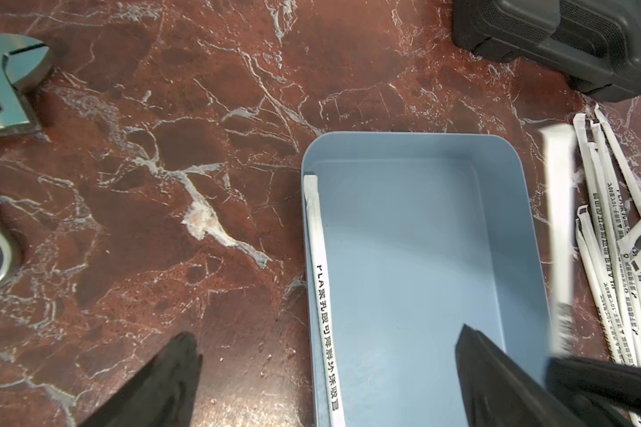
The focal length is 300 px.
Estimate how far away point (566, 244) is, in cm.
29.5
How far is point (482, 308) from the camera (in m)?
0.251
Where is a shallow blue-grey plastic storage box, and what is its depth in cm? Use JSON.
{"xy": [430, 231], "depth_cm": 25.0}
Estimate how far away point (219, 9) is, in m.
0.240
